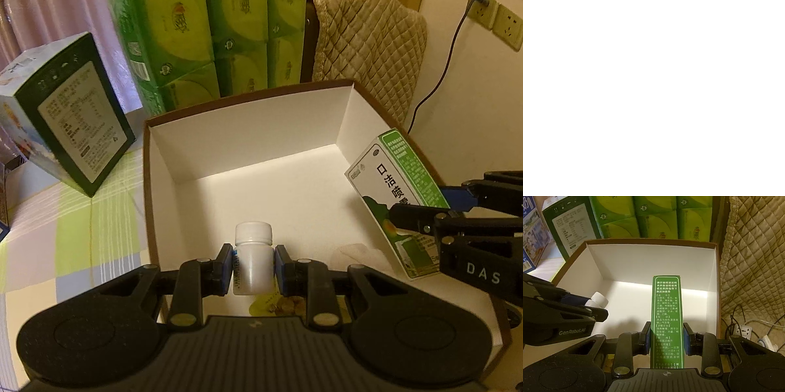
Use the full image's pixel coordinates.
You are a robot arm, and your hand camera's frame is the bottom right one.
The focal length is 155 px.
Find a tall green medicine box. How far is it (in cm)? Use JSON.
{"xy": [667, 317], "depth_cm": 13.2}
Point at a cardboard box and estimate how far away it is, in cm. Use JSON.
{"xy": [646, 262], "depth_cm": 27.4}
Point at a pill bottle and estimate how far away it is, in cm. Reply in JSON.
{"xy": [598, 300], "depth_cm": 19.6}
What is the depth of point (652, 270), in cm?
28.8
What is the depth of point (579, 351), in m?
0.070
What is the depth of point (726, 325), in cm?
56.9
